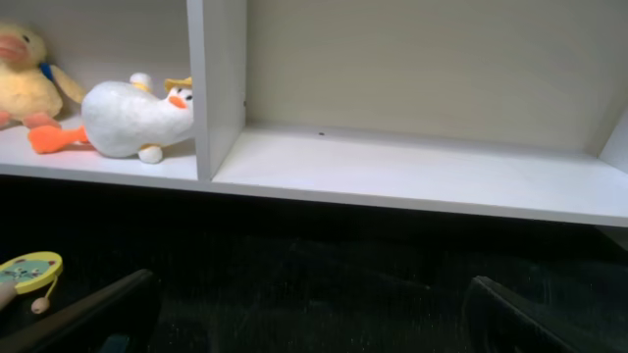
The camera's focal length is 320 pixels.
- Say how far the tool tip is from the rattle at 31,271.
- 0.315 m.
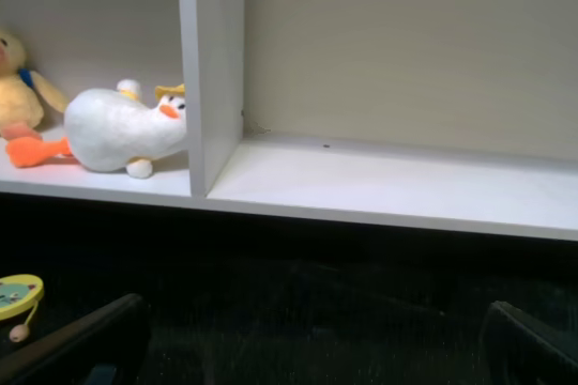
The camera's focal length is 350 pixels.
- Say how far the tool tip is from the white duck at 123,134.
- 0.275 m.
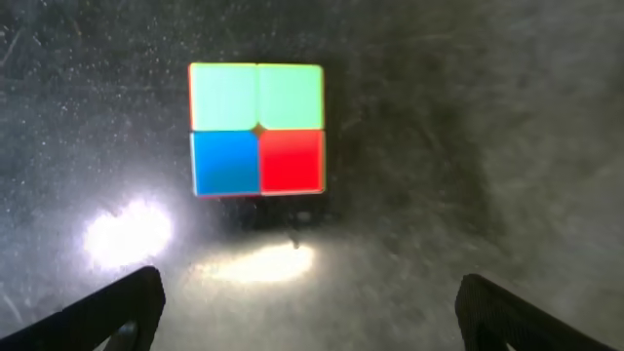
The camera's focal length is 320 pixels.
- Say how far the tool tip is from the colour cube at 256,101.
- 0.067 m.
